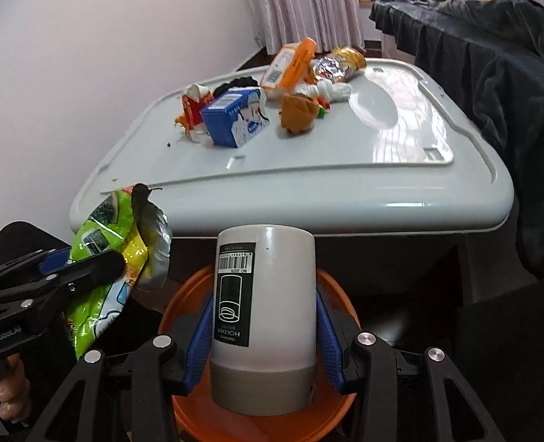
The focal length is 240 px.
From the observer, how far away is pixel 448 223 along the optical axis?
175 millimetres

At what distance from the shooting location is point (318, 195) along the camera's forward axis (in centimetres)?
21.5

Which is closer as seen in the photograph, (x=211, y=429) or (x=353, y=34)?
(x=211, y=429)

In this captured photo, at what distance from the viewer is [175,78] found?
2.888ft

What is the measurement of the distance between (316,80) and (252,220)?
27.0cm

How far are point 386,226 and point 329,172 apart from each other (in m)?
0.079

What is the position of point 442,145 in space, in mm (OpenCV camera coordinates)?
(202, -93, 227)

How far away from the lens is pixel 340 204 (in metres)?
0.202

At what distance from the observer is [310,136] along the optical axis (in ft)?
0.912

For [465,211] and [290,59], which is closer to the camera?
[465,211]

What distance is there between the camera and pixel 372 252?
0.301 meters

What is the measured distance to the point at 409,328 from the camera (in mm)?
402

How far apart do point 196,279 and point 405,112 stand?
361 mm

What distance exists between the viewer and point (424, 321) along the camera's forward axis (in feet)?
1.274

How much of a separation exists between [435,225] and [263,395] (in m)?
0.192

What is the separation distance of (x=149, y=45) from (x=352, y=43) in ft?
5.195

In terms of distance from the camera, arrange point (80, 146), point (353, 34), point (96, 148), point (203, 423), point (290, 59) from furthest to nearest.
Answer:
1. point (353, 34)
2. point (96, 148)
3. point (80, 146)
4. point (290, 59)
5. point (203, 423)

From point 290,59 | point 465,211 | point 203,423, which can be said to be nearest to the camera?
point 465,211

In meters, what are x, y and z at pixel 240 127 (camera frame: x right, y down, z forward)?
(-0.038, -0.116, 0.283)

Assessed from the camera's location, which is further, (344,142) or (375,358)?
(344,142)

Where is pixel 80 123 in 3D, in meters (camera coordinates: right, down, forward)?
(-0.564, -0.303, 0.513)

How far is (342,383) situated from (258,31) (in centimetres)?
225.6

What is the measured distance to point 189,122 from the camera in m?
0.318
